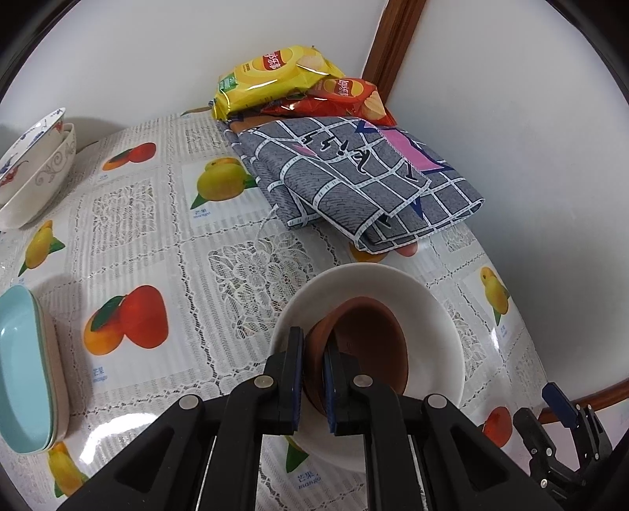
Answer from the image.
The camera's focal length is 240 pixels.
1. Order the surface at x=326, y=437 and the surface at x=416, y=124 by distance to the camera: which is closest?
The surface at x=326, y=437
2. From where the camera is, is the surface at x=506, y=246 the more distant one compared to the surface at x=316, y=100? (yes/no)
Yes
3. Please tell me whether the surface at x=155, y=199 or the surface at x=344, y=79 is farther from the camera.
The surface at x=344, y=79
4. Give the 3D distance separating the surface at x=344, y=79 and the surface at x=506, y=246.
41.7 cm
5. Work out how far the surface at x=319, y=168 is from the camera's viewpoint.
18.6 cm
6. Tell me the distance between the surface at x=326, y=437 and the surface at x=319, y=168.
19.2 cm
